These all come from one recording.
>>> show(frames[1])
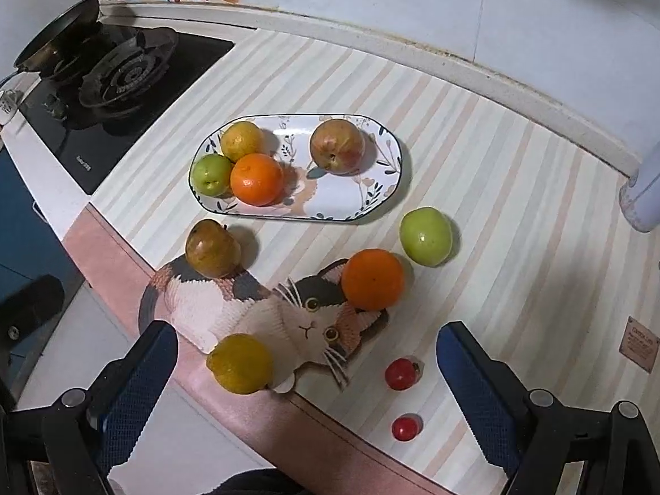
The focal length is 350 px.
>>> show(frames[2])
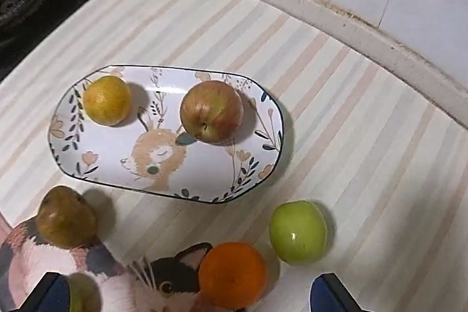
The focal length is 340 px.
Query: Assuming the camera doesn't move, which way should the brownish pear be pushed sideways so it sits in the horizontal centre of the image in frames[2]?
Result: right
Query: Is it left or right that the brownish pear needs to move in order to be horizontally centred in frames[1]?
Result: right
